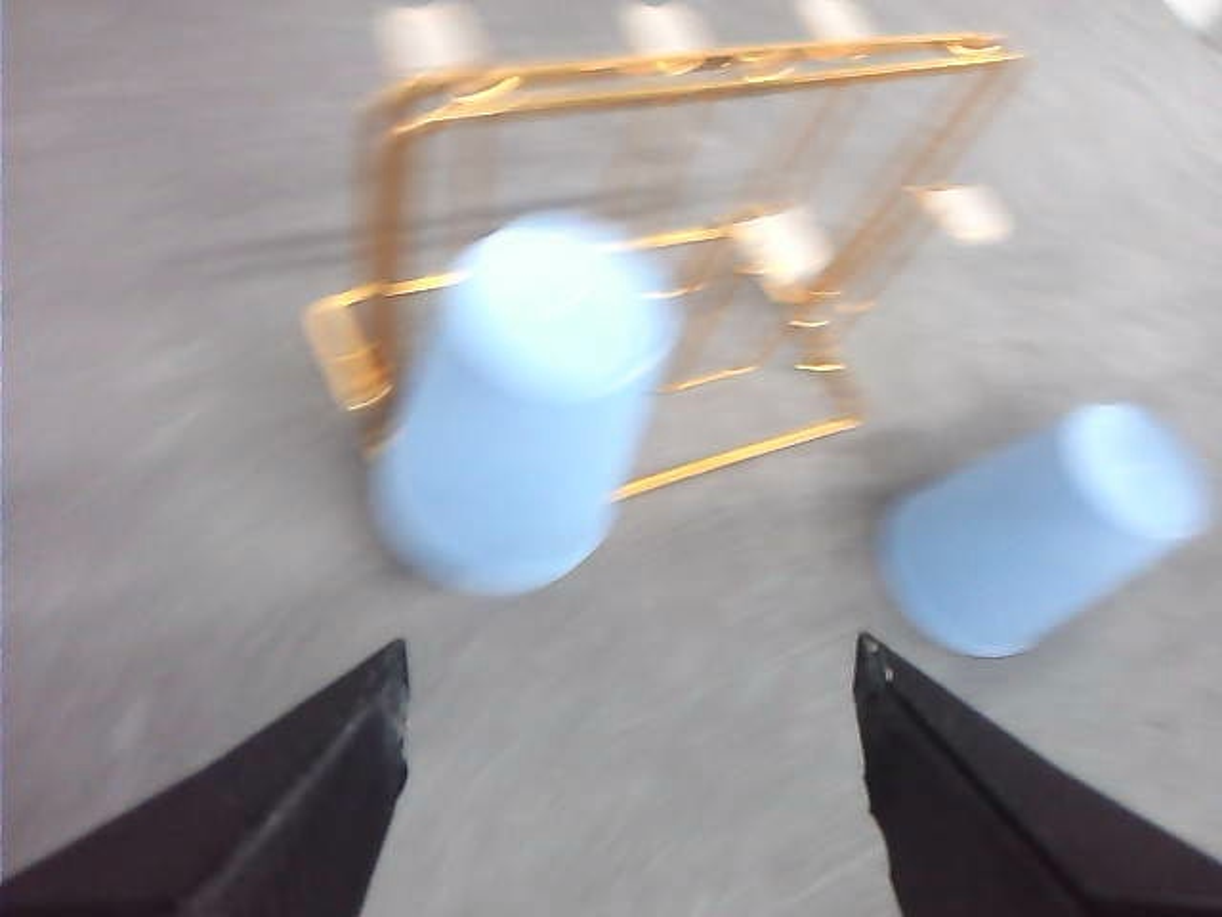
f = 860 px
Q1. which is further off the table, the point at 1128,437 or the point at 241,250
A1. The one that's higher is the point at 1128,437.

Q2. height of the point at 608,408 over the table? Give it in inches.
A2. Relative to the table, the height of the point at 608,408 is 5.6 in.

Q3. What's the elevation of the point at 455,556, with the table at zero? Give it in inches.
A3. Measured up from the table, the point at 455,556 is at 2.2 in.

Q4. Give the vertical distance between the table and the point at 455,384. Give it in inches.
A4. Measured up from the table, the point at 455,384 is at 5.1 in.

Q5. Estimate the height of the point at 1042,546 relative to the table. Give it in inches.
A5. The point at 1042,546 is 3.0 in above the table.

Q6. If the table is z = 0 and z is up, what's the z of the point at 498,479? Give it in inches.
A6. Measured up from the table, the point at 498,479 is at 4.1 in.

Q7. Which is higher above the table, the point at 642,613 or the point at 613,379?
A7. Of the point at 642,613 and the point at 613,379, the point at 613,379 is higher.

